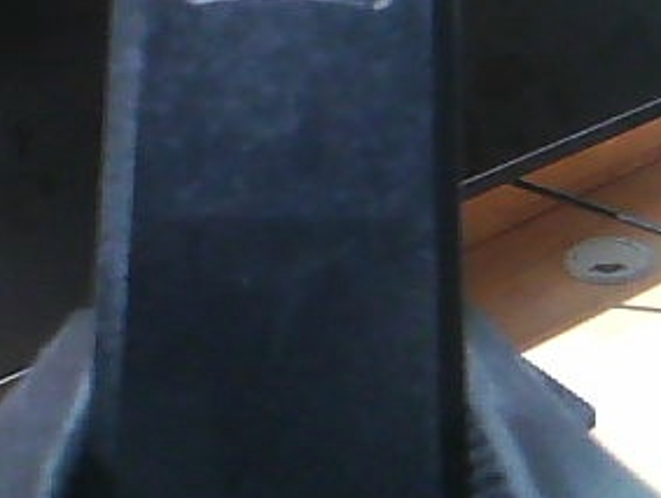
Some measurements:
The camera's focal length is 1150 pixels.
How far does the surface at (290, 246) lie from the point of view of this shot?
about 3.7 in
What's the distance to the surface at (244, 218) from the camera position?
about 3.7 in
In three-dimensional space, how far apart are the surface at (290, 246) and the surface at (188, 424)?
about 0.6 in
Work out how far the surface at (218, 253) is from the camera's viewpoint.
about 3.7 in
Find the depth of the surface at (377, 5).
about 3.9 in
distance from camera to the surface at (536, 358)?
about 31.9 in
